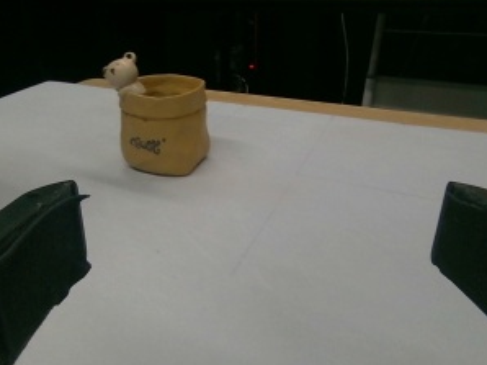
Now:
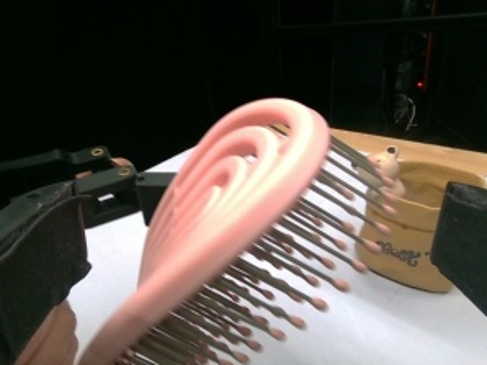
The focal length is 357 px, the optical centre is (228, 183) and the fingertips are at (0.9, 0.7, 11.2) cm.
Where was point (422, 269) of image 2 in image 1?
[164, 155]
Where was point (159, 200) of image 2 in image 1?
out of view
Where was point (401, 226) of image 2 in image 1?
[142, 120]
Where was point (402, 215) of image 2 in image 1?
[139, 108]
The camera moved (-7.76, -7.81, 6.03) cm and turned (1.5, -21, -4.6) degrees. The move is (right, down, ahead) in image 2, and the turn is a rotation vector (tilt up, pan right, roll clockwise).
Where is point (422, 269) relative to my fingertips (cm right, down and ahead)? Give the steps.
Same point in image 1: (164, 155)
Lens distortion: small
Corrected for the turn = (164, 155) rotated by (-1.5, 21, 4.6) degrees = (298, 165)
Parallax in x = 298 - 422 = -124 px
Pixels from centre = 298 - 228 = 70 px
Depth = (focal length * move right - pixels from centre * move ahead) / parallax = (357 * (-7.76) - 70 * 6.03) / (-124) = (-2770.32 - 422.1) / (-124) = -3192.42 / (-124) = 25.7 cm
Right of the camera ≈ 14.1 cm
Down from the camera ≈ 6.3 cm
Offset = (right, down, depth) - fingertips = (14.1, 6.3, 25.7) - (0.9, 0.7, 11.2) = (13.2, 5.6, 14.5) cm
Between the fingers? no
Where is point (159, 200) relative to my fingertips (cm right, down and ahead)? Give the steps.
Same point in image 1: out of view, so can't triangulate
Estimated depth ≈ 15.5 cm
Right of the camera = (x - centre x) * depth / focal length = (159 - 228) * 15.5 / 357 = -3.0 cm
Down from the camera = (y - centre y) * depth / focal length = (200 - 183) * 15.5 / 357 = 0.7 cm
Offset = (right, down, depth) - fingertips = (-3.0, 0.7, 15.5) - (0.9, 0.7, 11.2) = (-3.9, 0.0, 4.3) cm
Between the fingers? no
